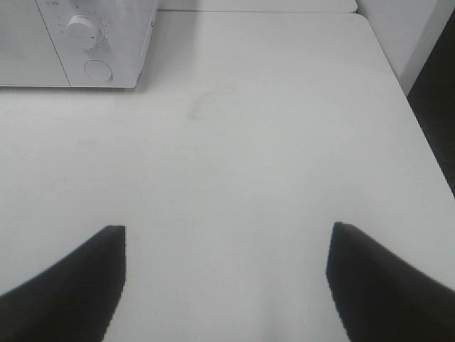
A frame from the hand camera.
* **fingers to the knob at x=82, y=32 forward along the tool axis:** 14 inches
* **the button at x=98, y=70 ahead of fingertips along the tool axis:** 16 inches
* **jaw tips to the microwave at x=59, y=43 forward along the tool axis:** 15 inches
* **horizontal and vertical gripper correction for the knob at x=82, y=32:** 6 inches to the left and 2 inches up
* **the microwave at x=59, y=43 lateral displacement from the gripper axis:** 8 inches to the left
* **sideways and up-down end effector shift to the button at x=98, y=70:** 7 inches to the left and 0 inches up
